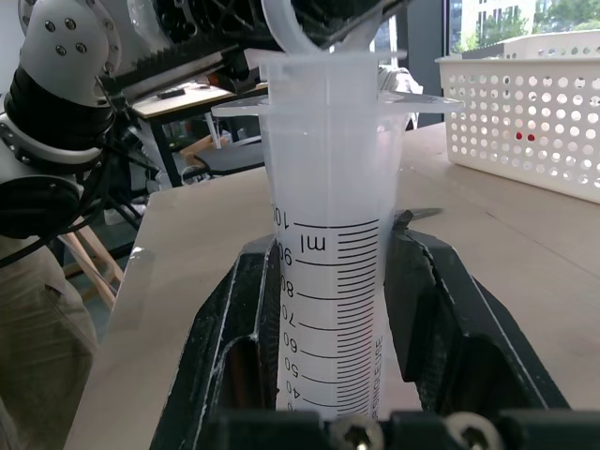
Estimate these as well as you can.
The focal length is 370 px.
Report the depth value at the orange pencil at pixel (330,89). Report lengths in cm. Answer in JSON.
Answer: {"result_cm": null}
